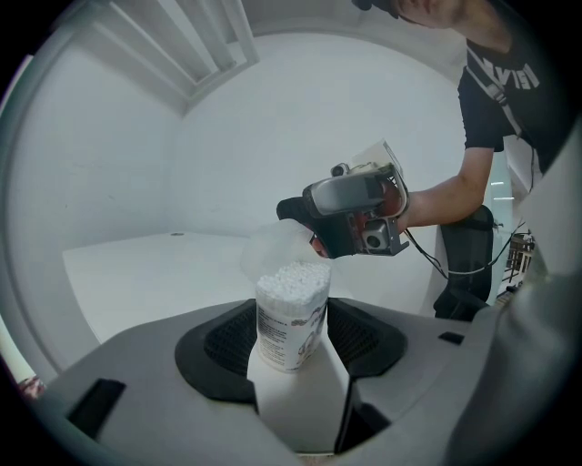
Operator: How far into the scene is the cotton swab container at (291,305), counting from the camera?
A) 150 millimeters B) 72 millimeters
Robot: B
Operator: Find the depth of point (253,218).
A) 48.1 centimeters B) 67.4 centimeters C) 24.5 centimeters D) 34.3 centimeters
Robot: B
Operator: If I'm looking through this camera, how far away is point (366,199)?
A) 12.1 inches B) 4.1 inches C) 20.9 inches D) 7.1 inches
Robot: B
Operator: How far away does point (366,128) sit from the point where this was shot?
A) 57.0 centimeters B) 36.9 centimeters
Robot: A
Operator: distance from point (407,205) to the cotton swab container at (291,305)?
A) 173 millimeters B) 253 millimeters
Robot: A
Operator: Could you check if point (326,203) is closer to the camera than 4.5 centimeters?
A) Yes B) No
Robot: B
